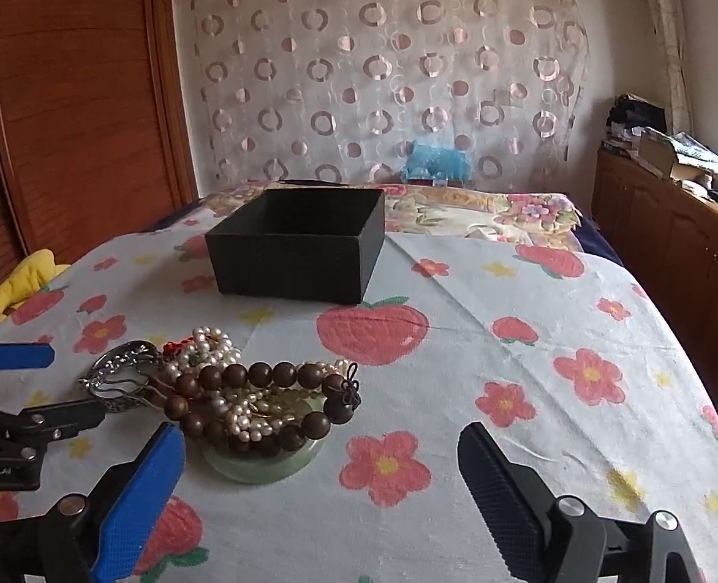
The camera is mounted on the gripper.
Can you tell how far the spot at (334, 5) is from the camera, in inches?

That's 64.3 inches.

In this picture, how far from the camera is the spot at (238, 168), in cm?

About 221.0 centimetres.

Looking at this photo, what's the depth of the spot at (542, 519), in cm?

6.2 centimetres or so.

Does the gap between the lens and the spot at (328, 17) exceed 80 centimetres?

Yep.

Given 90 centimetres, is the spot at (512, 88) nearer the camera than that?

Nope.

